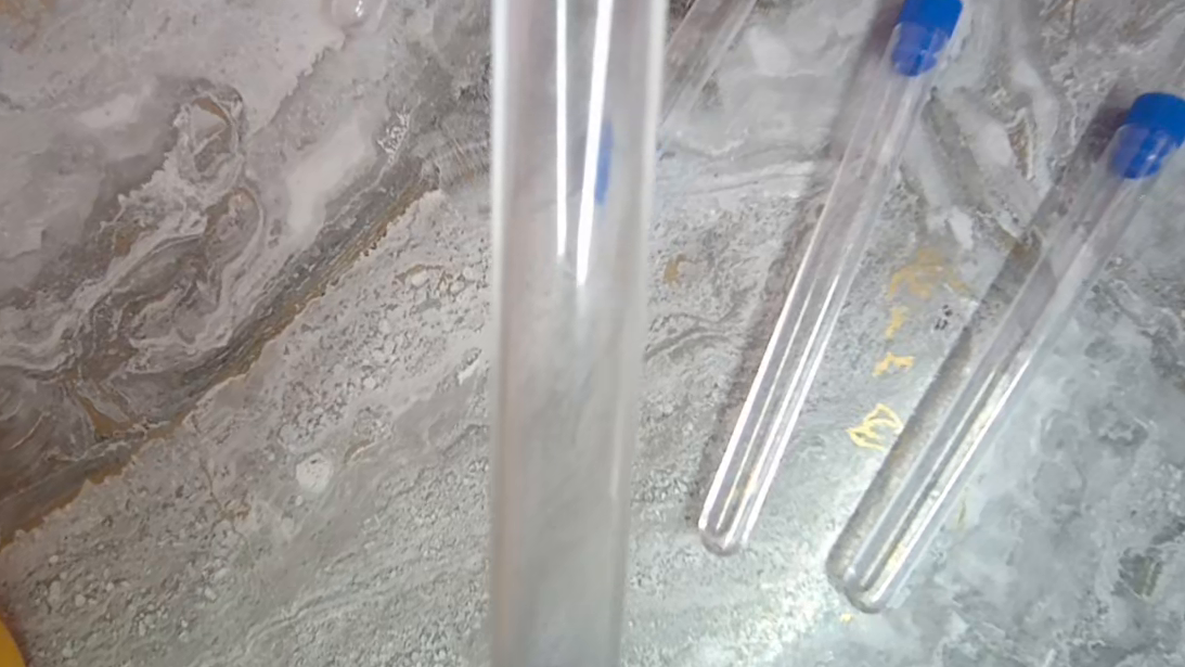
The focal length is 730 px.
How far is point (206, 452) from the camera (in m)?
0.214
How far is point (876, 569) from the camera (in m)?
0.215
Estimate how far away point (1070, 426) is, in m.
0.216
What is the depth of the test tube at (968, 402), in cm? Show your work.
Real size ≈ 16.1 cm
Edge pixels: (846, 597), (1164, 94)
Size in pixels = √((1164 − 846)² + (597 − 94)²) = 595 px
Depth = focal length × real size ÷ size in pixels = 730 × 16.1 ÷ 595 = 19.8 cm
